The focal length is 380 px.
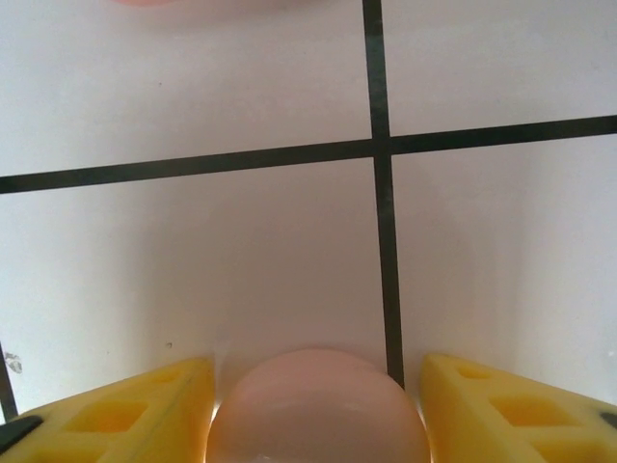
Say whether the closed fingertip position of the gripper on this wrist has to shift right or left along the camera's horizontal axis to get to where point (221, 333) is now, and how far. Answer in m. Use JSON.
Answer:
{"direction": "left", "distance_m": 0.023}

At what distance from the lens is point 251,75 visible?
82 millimetres

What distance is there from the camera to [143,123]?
0.085 m

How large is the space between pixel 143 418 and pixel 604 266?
0.335 ft

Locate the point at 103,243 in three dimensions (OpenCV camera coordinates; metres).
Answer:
(-0.048, 0.002, 0.090)

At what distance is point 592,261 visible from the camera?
0.286 ft

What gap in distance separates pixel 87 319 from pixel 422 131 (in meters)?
0.091

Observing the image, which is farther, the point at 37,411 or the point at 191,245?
the point at 191,245

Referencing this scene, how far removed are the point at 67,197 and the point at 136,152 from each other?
20 millimetres

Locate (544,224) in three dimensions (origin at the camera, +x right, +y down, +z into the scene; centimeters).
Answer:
(5.4, -0.3, 8.6)

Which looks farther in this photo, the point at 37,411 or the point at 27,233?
the point at 27,233

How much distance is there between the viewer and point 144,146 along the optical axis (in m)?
0.085

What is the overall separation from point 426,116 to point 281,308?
2.15 inches

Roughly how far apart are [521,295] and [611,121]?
4.3 cm

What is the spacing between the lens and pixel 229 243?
8.9 cm

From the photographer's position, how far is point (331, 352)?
0.090m

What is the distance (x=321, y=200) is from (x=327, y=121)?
0.057 feet

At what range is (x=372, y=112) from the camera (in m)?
0.083

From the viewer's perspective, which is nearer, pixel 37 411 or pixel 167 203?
pixel 37 411

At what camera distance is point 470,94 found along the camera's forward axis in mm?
82

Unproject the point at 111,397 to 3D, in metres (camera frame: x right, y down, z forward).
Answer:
(-0.037, 0.030, 0.071)

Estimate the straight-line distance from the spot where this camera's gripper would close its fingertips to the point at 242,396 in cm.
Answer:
2.0

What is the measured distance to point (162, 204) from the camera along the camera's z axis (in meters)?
0.088

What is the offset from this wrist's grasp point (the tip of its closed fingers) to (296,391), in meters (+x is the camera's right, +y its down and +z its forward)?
(-0.004, -0.002, -0.015)
